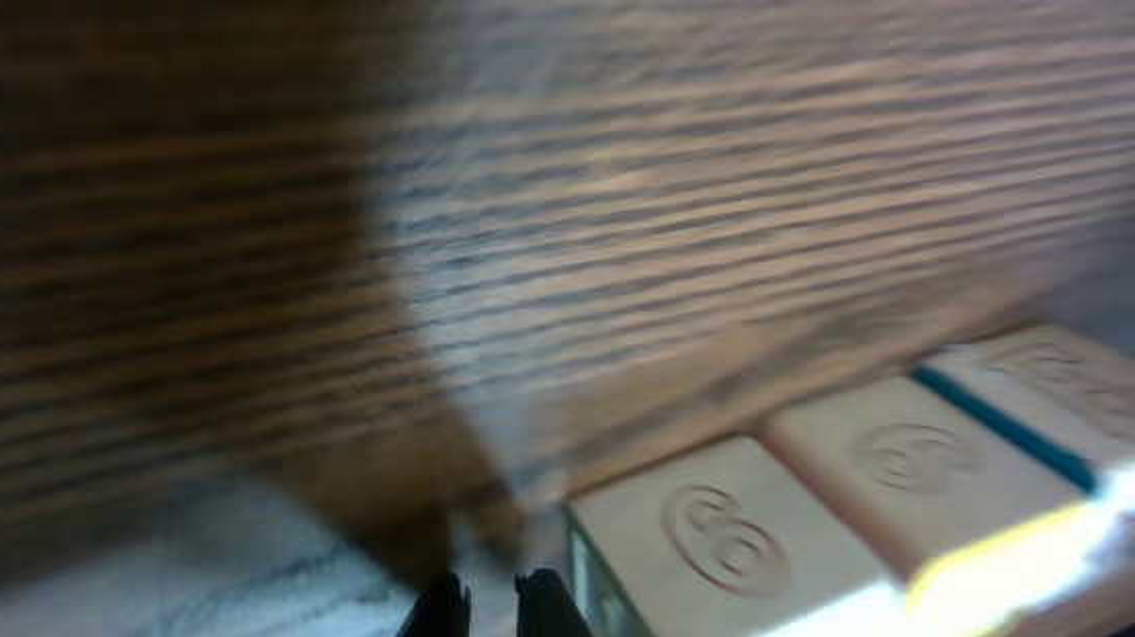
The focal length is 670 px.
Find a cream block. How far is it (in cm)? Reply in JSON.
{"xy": [963, 513], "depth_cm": 8.5}
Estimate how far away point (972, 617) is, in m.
0.093
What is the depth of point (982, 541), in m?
0.082
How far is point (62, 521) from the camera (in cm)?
6.8
